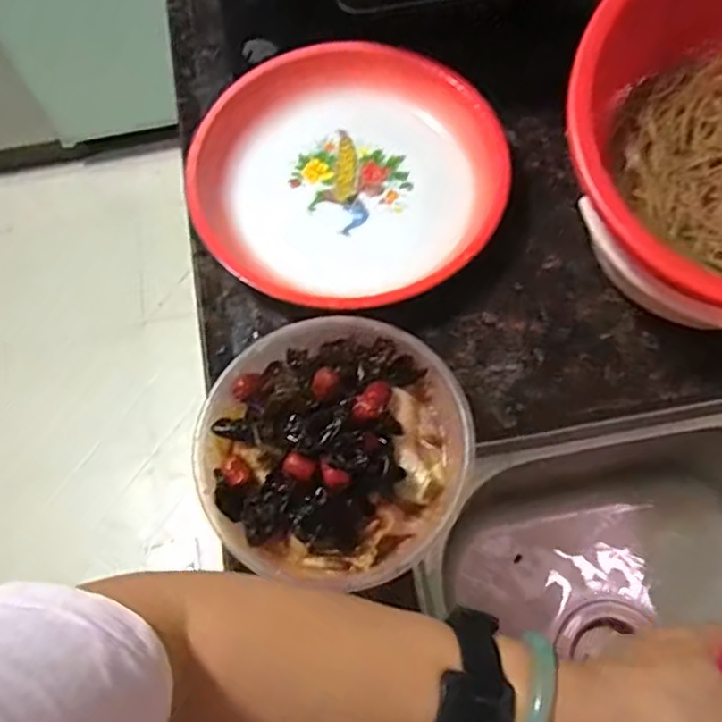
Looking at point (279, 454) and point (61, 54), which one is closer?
point (279, 454)

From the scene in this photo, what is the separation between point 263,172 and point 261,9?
210 mm

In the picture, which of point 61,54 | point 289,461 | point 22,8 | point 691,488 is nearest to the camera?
point 289,461

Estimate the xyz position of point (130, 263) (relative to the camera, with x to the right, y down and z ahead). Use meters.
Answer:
(-0.579, -0.245, 1.639)

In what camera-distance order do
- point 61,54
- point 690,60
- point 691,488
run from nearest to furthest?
1. point 690,60
2. point 691,488
3. point 61,54

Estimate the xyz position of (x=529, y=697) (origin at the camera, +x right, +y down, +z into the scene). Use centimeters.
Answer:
(7.6, 15.2, 29.4)

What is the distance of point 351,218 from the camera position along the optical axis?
0.58 meters

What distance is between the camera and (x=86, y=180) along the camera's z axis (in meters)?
1.64

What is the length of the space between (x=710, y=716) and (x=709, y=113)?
1.398 ft

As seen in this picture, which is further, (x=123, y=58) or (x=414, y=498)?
(x=123, y=58)

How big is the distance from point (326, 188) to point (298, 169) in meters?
0.03

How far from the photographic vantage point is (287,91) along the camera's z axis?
603 millimetres

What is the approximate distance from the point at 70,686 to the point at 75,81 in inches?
67.86

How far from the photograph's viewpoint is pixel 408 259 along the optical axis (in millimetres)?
579

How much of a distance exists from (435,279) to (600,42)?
7.83 inches

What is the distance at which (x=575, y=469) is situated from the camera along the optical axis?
0.63 metres

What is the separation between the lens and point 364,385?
459 millimetres

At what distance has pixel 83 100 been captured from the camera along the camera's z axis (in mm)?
1653

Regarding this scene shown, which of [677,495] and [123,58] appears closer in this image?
[677,495]

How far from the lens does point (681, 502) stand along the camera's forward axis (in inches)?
25.77

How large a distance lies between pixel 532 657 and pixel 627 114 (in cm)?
41.9

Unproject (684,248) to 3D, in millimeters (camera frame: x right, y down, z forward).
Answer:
(240, -83, 485)

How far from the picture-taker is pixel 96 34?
59.35 inches
